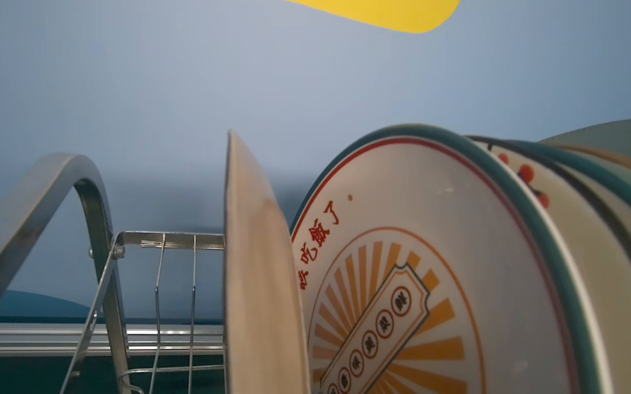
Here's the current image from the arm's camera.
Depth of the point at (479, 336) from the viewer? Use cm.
9.7 centimetres
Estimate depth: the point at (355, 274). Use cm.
15.8 centimetres
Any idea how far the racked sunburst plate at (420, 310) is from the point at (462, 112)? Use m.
0.340 metres
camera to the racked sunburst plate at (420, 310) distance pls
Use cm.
11.9 centimetres
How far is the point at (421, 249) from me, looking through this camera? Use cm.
12.6 centimetres
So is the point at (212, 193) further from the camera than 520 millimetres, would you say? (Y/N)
N
